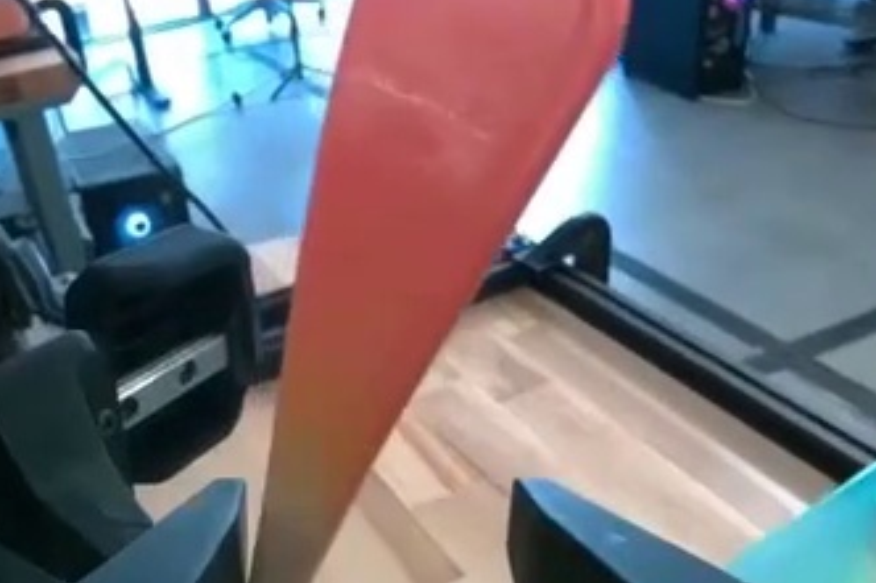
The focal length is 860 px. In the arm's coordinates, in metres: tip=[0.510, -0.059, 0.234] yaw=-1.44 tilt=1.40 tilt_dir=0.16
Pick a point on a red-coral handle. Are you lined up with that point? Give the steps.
Red-coral handle: at (431, 199)
Going straight down, the gripper lands: below the picture
Error right in the picture ≈ 0.006 m
Error up in the picture ≈ -0.022 m, after correcting for the viewing angle (in raw pixels, the point is above the landing spot)
Picture right, in the arm's axes = (cos(yaw), sin(yaw)) = (cos(-1.44), sin(-1.44)) = (0.130, -0.991)
Picture up, in the arm's axes = (-sin(yaw), cos(yaw)) = (0.991, 0.130)
Move = error right × picture right + error up × picture up = 0.006 × (0.130, -0.991) + (-0.022) × (0.991, 0.130) = (-0.021, -0.009) m
New position = tip + move = (0.510, -0.059) + (-0.021, -0.009) = (0.489, -0.068) m
Distance to move = √((-0.021)² + (-0.009)²) = 0.023 m
Lined up (within 0.02 m)? 0.023 ≥ 0.02, so no
